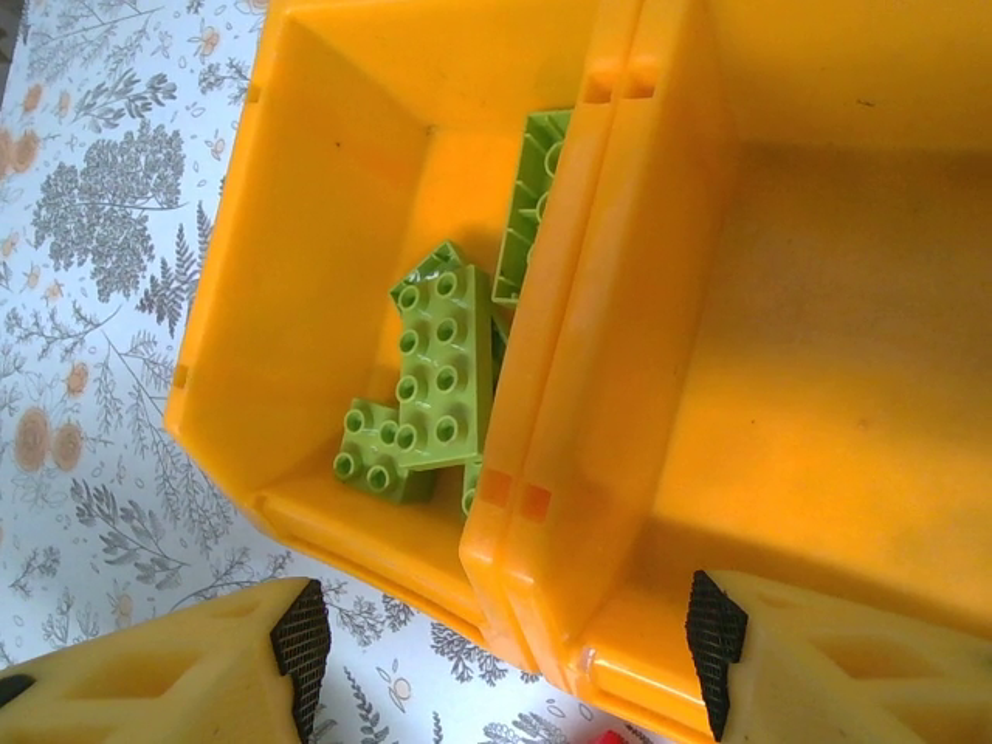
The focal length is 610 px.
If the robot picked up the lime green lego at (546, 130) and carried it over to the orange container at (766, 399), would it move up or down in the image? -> down
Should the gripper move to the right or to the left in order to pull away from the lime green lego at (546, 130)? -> left
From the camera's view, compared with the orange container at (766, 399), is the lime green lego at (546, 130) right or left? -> left
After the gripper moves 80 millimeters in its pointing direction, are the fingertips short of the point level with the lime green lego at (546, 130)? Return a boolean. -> true
